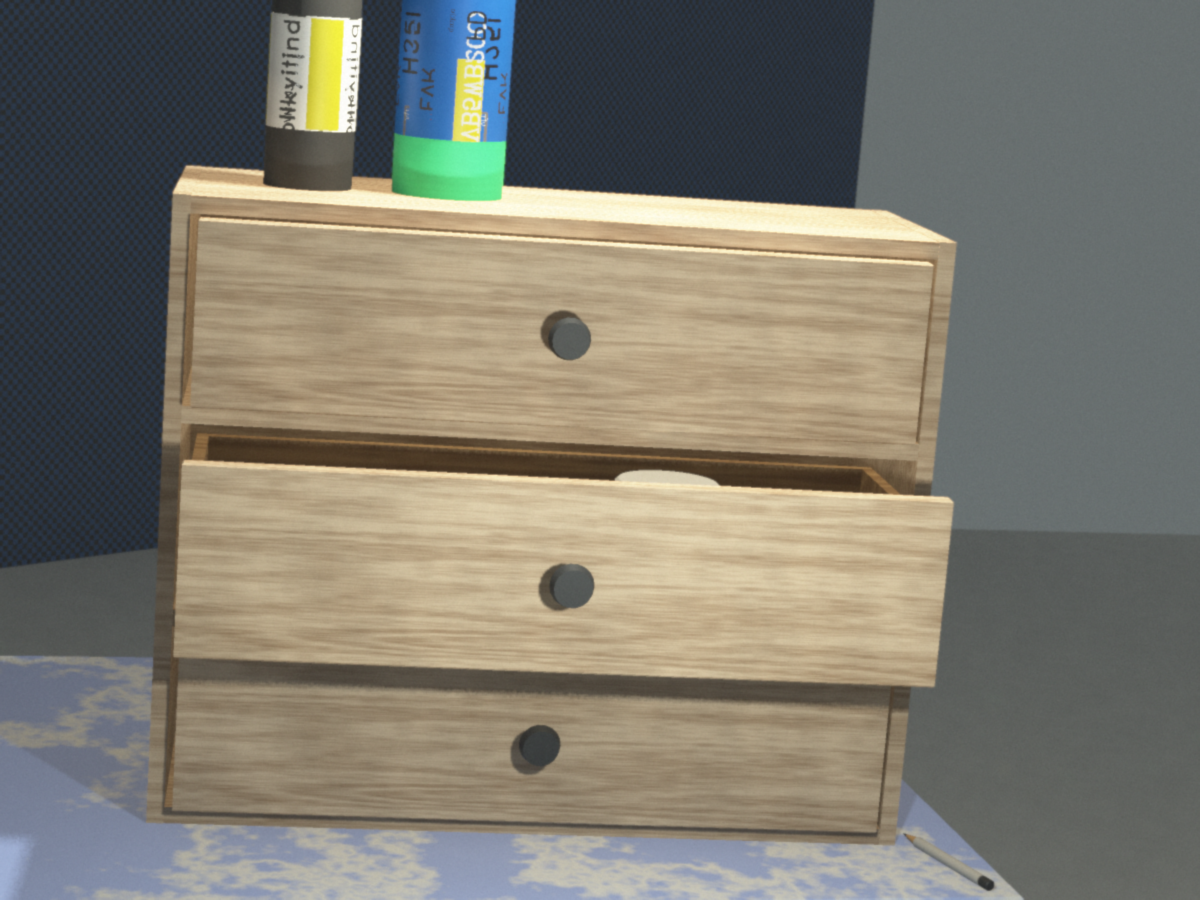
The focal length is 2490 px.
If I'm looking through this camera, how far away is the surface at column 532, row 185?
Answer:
I'd say 6.40 metres.
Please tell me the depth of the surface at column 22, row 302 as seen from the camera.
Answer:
5.41 metres, roughly.
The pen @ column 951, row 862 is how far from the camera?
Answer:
About 1.68 metres from the camera.
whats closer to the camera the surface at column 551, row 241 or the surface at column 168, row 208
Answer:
The surface at column 551, row 241, by the look of it.
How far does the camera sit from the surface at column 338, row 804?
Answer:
I'd estimate 1.66 metres.
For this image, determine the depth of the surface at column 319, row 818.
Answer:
Roughly 1.67 metres.
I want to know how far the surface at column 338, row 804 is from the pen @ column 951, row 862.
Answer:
~0.41 metres
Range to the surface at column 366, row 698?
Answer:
The camera is 1.65 metres from the surface at column 366, row 698.
